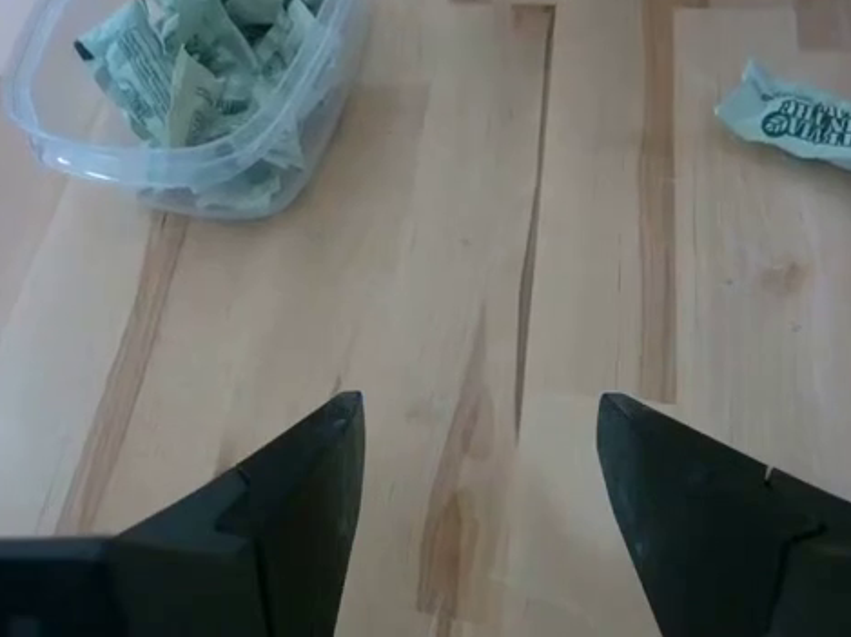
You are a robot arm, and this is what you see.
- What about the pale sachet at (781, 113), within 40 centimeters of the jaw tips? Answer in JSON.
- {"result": true}
